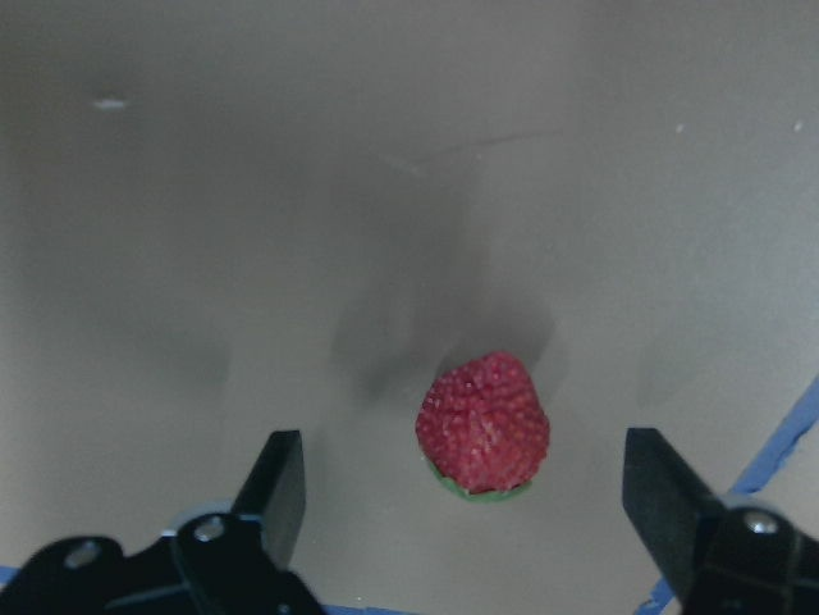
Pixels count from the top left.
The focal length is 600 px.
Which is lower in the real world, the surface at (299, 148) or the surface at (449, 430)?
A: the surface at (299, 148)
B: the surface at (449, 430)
A
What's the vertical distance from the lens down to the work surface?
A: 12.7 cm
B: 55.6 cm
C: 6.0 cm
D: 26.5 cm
A
